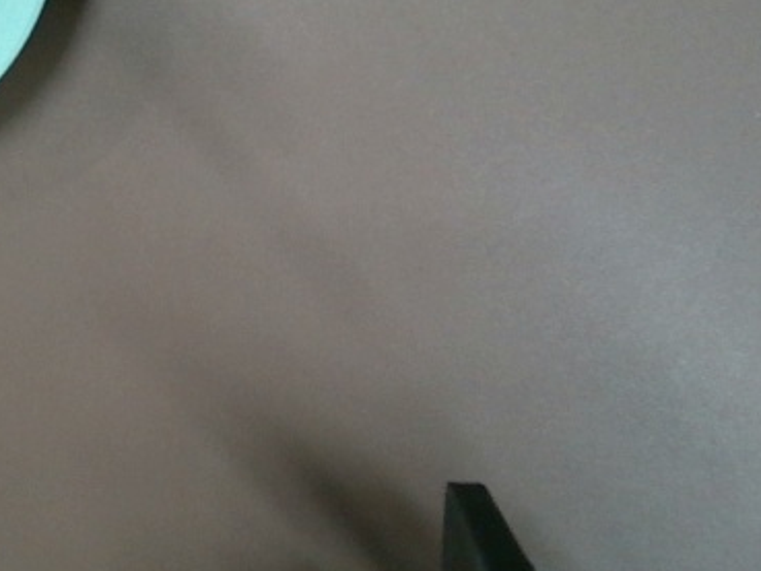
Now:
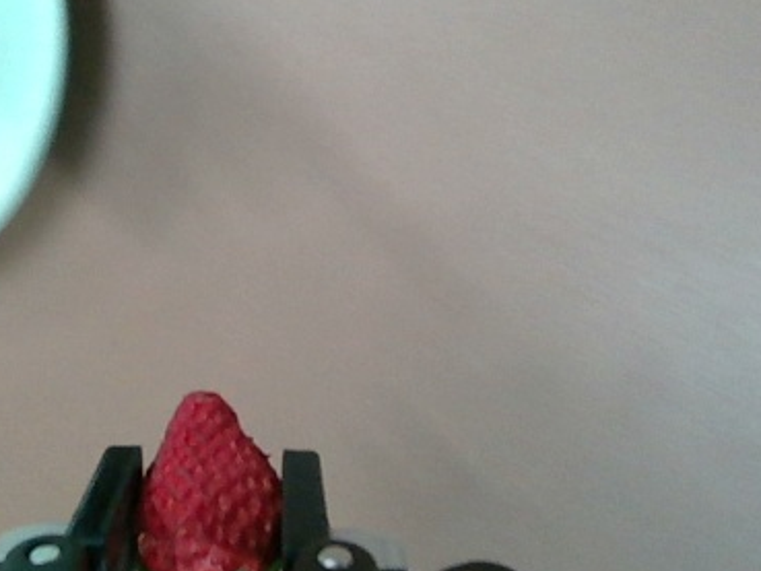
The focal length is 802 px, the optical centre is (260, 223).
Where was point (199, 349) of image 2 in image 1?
[171, 213]
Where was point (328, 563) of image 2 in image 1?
on the gripper
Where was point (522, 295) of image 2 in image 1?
[457, 162]
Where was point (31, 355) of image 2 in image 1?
[14, 221]
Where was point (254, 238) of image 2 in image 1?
[225, 110]
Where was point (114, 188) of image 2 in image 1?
[98, 64]
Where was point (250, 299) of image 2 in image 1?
[220, 167]
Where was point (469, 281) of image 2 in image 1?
[412, 149]
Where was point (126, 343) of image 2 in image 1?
[104, 208]
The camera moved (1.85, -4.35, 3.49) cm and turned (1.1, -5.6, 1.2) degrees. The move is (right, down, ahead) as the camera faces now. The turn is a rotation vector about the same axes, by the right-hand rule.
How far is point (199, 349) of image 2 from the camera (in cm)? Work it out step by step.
In image 1: (171, 213)
Lens distortion: small
With the camera's turn undone = (171, 213) rotated by (-1.1, 5.6, -1.2) degrees = (250, 229)
Disparity in y = 229 - 349 = -120 px
Pixels from centre = 229 - 223 = 6 px
Depth = (focal length * move down - pixels from centre * move ahead) / disparity = (802 * (-4.35) - 6 * 3.49) / (-120) = (-3488.7 - 20.94) / (-120) = -3509.64 / (-120) = 29.2 cm
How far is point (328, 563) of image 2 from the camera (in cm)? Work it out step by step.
In image 1: it moves with the camera, so can't triangulate
Depth by eye ~ 11.6 cm
